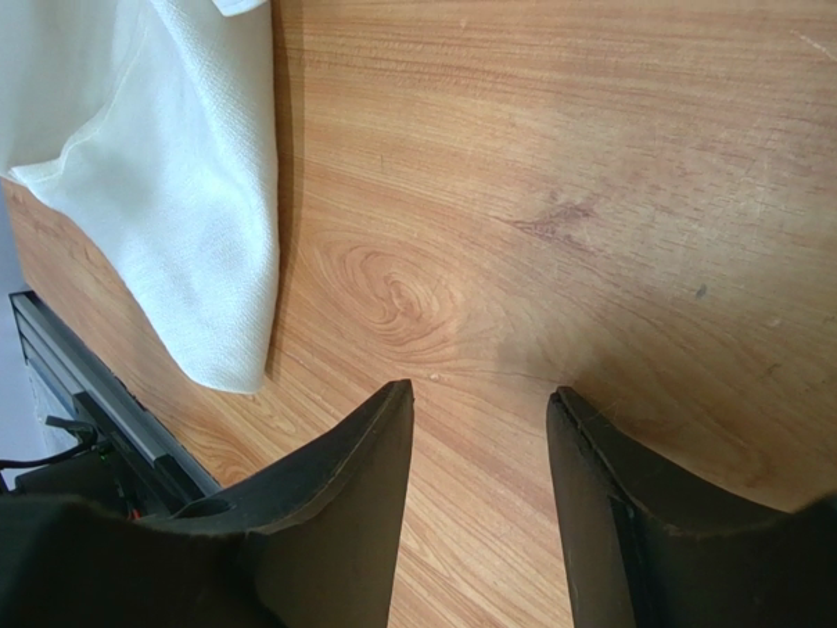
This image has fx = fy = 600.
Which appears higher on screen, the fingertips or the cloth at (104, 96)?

The cloth at (104, 96).

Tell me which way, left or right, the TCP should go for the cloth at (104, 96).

Left.

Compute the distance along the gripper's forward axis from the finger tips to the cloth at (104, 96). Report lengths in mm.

187 millimeters.

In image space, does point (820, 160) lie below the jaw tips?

No.

